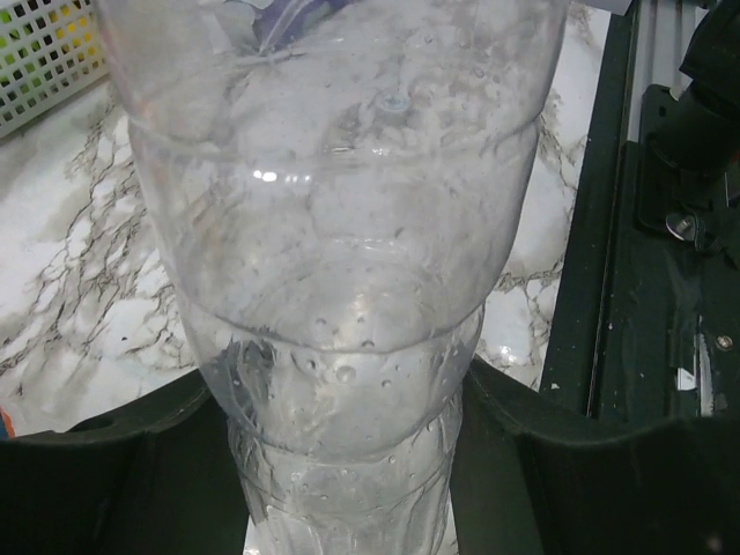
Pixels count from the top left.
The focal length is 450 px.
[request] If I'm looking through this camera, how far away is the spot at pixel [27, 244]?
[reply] 31.3 cm
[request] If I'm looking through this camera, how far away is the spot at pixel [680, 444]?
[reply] 3.5 cm
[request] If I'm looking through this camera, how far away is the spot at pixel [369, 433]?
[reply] 6.7 cm
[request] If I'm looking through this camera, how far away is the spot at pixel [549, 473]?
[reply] 5.3 cm
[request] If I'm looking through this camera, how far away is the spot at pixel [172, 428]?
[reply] 7.5 cm
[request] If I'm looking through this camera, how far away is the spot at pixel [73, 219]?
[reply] 32.7 cm
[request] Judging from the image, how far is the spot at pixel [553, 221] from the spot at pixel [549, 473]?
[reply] 33.6 cm
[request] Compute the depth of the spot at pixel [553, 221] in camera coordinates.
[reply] 35.7 cm
